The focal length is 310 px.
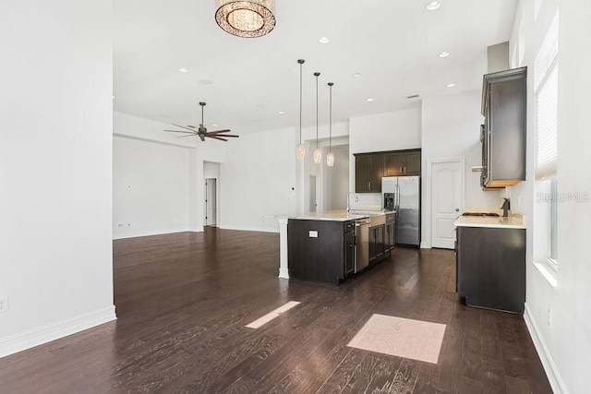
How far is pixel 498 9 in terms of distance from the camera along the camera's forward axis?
3.81 m

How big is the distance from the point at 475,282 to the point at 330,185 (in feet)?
29.9

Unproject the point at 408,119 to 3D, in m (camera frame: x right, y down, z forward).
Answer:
(2.94, -2.02, 8.14)

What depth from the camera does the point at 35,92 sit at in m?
2.50

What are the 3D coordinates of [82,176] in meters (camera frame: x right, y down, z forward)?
(-1.91, -0.18, 2.81)

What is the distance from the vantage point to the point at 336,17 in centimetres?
399

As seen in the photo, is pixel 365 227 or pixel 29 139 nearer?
pixel 29 139

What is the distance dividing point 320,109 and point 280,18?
14.1 feet

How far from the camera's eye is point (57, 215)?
2.63m

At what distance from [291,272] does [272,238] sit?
455 cm

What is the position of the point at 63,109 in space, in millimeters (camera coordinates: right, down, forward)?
(-1976, -746, 2666)

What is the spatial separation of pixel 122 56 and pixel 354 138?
5.91 m

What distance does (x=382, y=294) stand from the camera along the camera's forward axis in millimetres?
3801

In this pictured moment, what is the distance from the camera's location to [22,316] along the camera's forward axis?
2420 mm

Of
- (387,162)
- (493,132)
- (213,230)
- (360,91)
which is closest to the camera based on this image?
(493,132)

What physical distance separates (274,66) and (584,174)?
16.1ft

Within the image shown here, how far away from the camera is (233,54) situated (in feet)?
16.5

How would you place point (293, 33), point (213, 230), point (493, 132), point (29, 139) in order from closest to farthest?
point (29, 139) → point (493, 132) → point (293, 33) → point (213, 230)

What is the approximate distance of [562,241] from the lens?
1808 millimetres

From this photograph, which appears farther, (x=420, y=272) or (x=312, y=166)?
(x=312, y=166)

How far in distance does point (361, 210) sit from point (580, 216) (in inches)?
189

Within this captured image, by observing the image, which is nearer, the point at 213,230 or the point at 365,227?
the point at 365,227

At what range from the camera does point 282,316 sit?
3.11m
